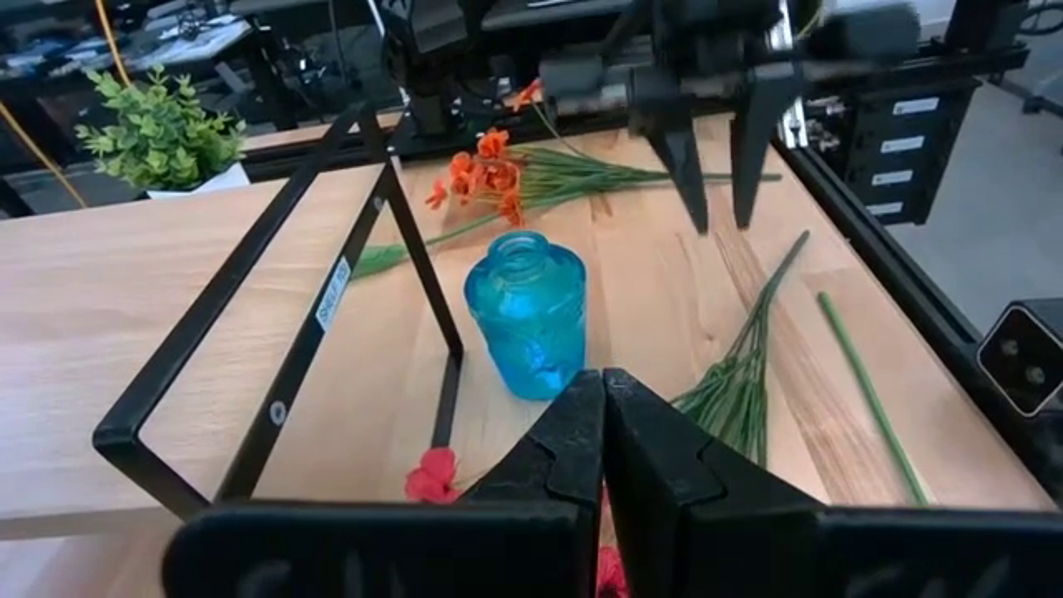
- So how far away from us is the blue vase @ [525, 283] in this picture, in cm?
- 29.5 cm, roughly.
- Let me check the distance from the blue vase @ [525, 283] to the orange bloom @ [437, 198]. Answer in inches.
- The distance is about 10.1 in.
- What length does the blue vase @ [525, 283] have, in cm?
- I'd guess 10.4 cm.
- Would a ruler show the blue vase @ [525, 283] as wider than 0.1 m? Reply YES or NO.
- NO
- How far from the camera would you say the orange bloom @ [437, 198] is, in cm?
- Looks like 51.7 cm.
